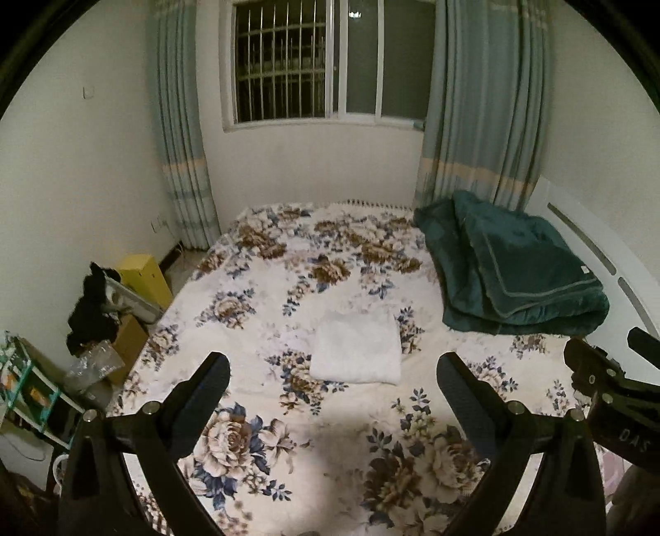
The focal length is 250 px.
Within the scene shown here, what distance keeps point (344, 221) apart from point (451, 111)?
38.00 inches

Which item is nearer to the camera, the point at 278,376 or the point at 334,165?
the point at 278,376

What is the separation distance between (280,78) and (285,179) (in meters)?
0.81

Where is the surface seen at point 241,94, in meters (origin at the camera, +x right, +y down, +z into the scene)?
(-0.689, -1.411, 1.452)

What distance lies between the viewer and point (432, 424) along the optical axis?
1.869ft

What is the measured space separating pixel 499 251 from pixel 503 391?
46.5cm

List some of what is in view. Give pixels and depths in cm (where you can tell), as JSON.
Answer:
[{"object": "shelf", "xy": [25, 384]}, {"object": "floral bed", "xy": [289, 412], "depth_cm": 58.9}, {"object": "white garment", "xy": [358, 351], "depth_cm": 72.0}, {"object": "yellow box", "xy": [144, 276], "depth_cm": 123.2}]

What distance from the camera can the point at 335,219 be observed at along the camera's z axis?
1.31 meters

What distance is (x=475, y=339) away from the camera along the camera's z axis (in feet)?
2.57

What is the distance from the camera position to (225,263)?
1065 millimetres

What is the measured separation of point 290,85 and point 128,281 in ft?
5.69

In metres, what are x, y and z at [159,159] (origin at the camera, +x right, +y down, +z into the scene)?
(-1.329, -0.925, 1.445)

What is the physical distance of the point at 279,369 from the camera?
687 mm

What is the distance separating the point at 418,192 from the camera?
5.013 ft

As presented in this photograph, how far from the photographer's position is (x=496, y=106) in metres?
1.05

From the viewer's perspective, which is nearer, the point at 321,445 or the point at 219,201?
the point at 321,445

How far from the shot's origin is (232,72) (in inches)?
49.52

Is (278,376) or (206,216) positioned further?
(206,216)
